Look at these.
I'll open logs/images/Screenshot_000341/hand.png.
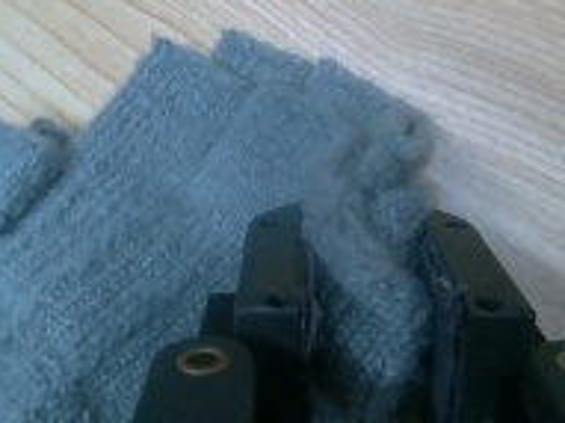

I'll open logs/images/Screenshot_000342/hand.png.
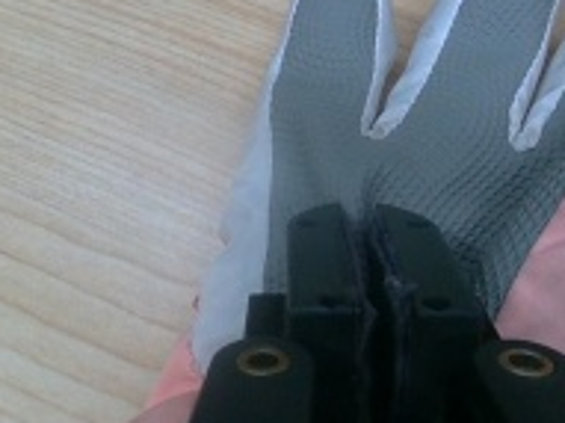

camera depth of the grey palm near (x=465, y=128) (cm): 12.6
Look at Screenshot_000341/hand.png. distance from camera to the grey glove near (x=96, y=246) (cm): 10.3
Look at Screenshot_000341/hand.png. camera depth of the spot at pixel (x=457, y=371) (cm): 7.3
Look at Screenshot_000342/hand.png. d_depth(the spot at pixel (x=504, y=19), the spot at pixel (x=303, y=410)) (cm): 7.0
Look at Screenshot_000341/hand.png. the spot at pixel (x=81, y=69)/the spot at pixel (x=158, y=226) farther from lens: spot at pixel (x=81, y=69)
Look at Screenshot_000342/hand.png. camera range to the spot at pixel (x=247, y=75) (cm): 16.0
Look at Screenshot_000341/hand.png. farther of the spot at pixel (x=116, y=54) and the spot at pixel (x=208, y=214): spot at pixel (x=116, y=54)
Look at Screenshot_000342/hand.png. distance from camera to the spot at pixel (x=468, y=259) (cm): 11.3
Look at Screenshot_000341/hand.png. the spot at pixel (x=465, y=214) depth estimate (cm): 11.9
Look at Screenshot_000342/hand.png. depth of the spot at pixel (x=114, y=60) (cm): 16.5
